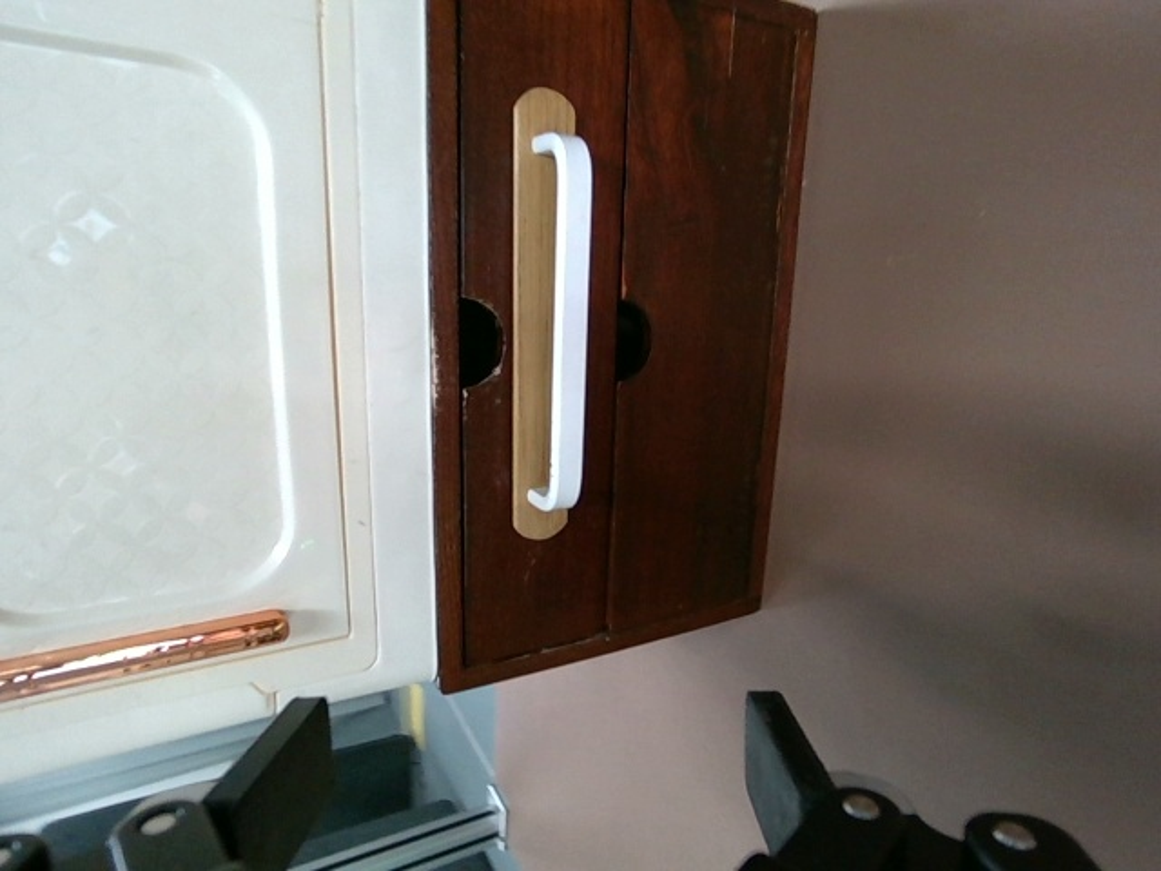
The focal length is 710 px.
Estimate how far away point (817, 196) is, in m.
0.368
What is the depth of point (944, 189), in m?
0.305
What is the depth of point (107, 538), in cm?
26.7
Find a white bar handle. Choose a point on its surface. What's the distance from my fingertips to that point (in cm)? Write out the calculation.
Where the fingertips would meet: pixel (533, 670), depth ≈ 16.3 cm
White bar handle: pixel (565, 320), depth ≈ 30.0 cm
Forward = object depth - fingertip depth = 30.0 - 16.3 = 13.7 cm
Right of the fingertips ≈ 0.3 cm
Down from the fingertips ≈ -10.6 cm
Total distance = √(forward² + right² + down²) = √(13.7² + 0.3² + (-10.6)²) = 17.3 cm
